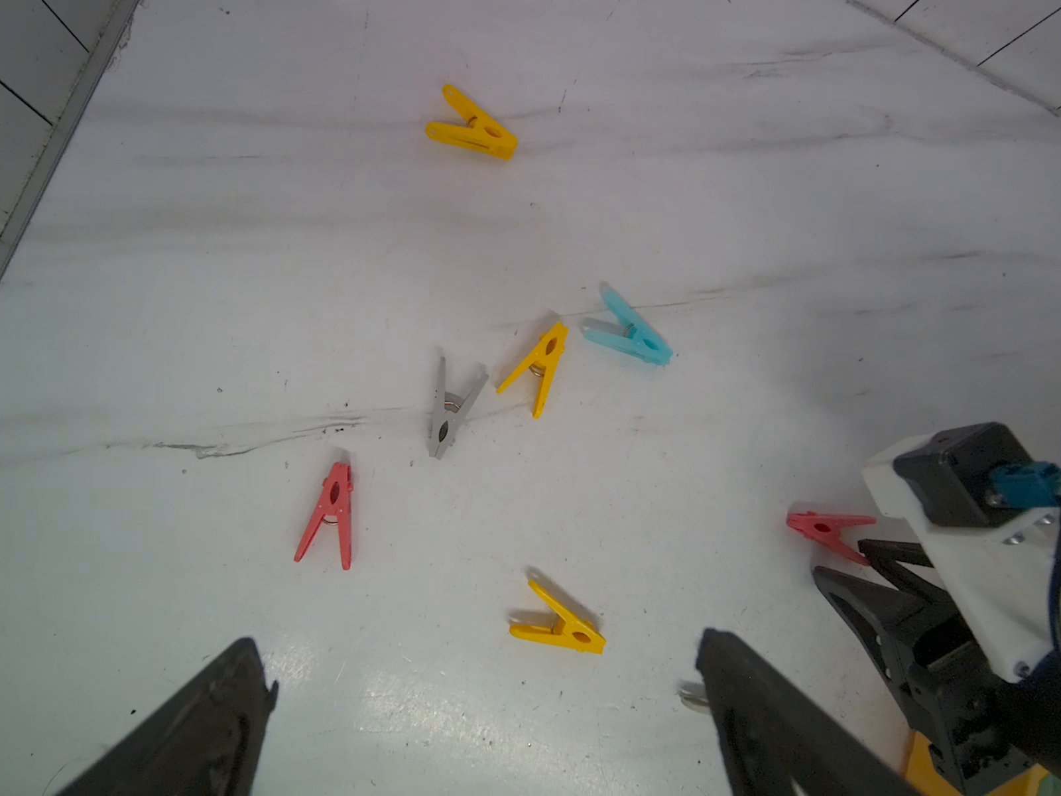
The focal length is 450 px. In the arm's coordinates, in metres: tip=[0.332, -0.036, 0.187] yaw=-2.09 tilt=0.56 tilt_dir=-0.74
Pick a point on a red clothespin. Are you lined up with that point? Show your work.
Red clothespin: at (333, 504)
Going straight down, the gripper lands at: (428, 513)
Offset right in the image: about -0.054 m
Offset up in the image: about 0.007 m
Image right, in the arm's axes = (cos(yaw), sin(yaw)) = (cos(-2.09), sin(-2.09)) = (-0.496, -0.868)
Image up, in the arm's axes = (-sin(yaw), cos(yaw)) = (0.868, -0.496)
Move = offset right * image right + offset up * image up = -0.054 * (-0.496, -0.868) + 0.007 * (0.868, -0.496) = (0.033, 0.043) m
Goal = tip + move = (0.332, -0.036) + (0.033, 0.043) = (0.365, 0.007) m
Length of the move = sqrt(0.033^2 + 0.043^2) = 0.054 m
Lined up (within 0.02 m)? 0.054 >= 0.02, so no
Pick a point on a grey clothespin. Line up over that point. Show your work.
Grey clothespin: at (452, 407)
Going straight down, the gripper lands at: (428, 513)
Offset right in the image: about 0.015 m
Offset up in the image: about 0.059 m
Image right, in the arm's axes = (cos(yaw), sin(yaw)) = (cos(-2.09), sin(-2.09)) = (-0.496, -0.868)
Image up, in the arm's axes = (-sin(yaw), cos(yaw)) = (0.868, -0.496)
Move = offset right * image right + offset up * image up = 0.015 * (-0.496, -0.868) + 0.059 * (0.868, -0.496) = (0.044, -0.042) m
Goal = tip + move = (0.332, -0.036) + (0.044, -0.042) = (0.376, -0.078) m
Length of the move = sqrt(0.044^2 + (-0.042)^2) = 0.061 m
Lined up to begin with (within 0.02 m)? 0.061 >= 0.02, so no
